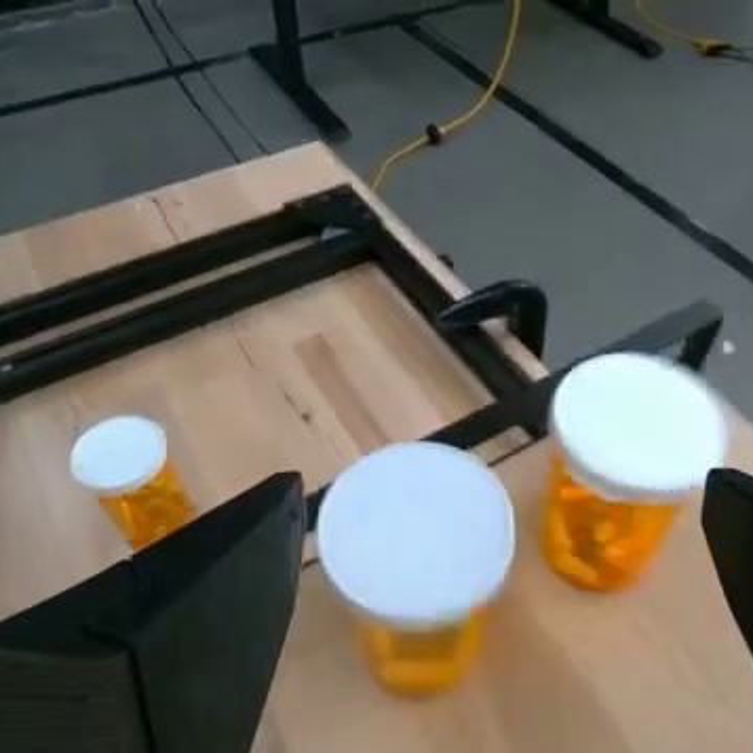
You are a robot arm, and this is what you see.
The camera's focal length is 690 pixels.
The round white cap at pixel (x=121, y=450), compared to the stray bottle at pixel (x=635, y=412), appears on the left side in the image.
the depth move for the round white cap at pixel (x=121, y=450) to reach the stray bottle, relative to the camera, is closer
